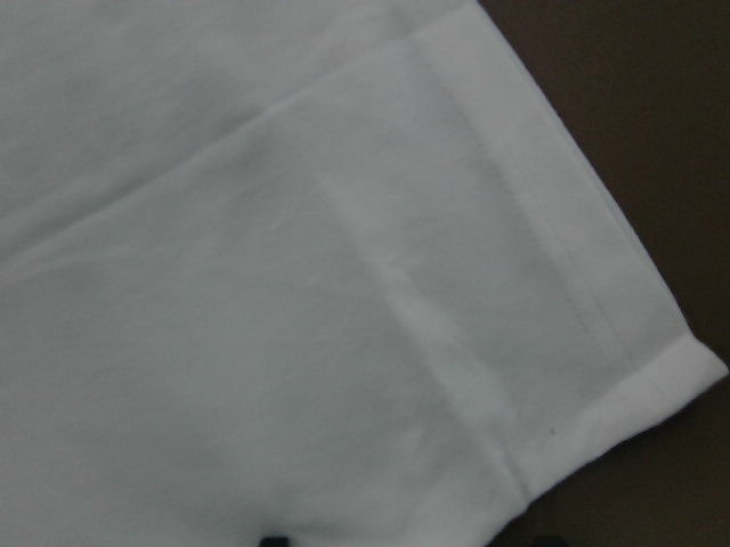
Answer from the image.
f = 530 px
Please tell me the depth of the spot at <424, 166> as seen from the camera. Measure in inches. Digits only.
6

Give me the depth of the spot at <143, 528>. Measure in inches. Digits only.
5

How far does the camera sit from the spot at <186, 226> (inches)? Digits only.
6

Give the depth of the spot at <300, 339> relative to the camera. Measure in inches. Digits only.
6

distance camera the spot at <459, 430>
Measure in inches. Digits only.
6

